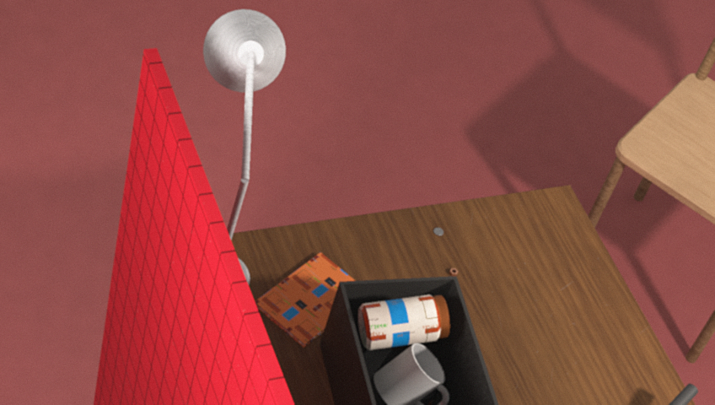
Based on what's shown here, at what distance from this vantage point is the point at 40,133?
3849mm

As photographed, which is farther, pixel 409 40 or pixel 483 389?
pixel 409 40

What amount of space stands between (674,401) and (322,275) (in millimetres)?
633

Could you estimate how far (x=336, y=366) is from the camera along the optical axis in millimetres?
2455

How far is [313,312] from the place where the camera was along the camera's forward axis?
2.580 meters

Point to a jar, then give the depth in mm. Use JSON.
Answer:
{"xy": [403, 321], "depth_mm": 2374}

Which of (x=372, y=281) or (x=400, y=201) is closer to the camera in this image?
(x=372, y=281)

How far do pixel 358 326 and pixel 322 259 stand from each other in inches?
7.33

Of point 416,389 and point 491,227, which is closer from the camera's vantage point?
point 416,389

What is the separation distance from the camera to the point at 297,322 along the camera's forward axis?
255.8cm

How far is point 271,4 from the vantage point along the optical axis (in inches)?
171.86

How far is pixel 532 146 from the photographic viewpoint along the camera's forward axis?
4.198 m

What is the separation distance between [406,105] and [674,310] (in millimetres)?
918

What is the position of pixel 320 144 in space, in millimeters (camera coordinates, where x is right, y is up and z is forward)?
(-97, 153, 4032)

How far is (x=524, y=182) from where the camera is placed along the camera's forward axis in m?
4.096

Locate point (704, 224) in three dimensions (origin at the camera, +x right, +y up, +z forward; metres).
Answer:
(0.945, -0.059, 4.136)

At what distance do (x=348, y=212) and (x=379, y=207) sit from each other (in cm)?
8.8

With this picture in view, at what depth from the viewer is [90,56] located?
4071 mm
